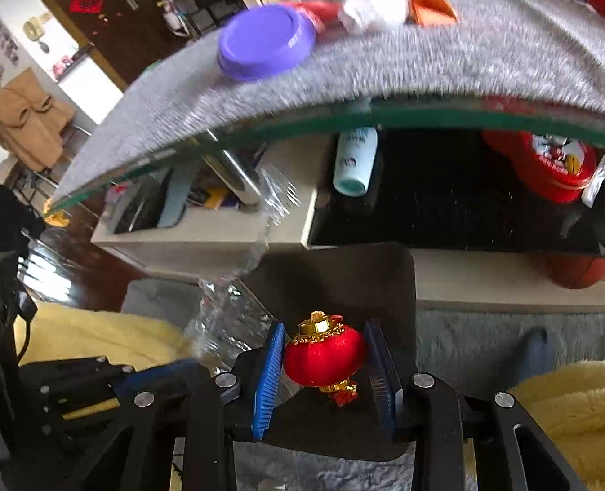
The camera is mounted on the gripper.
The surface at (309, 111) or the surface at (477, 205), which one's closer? The surface at (309, 111)
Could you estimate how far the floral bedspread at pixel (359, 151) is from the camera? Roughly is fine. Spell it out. Not visible
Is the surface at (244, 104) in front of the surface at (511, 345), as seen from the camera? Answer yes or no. Yes
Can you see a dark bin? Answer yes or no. Yes
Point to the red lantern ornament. (323, 359)
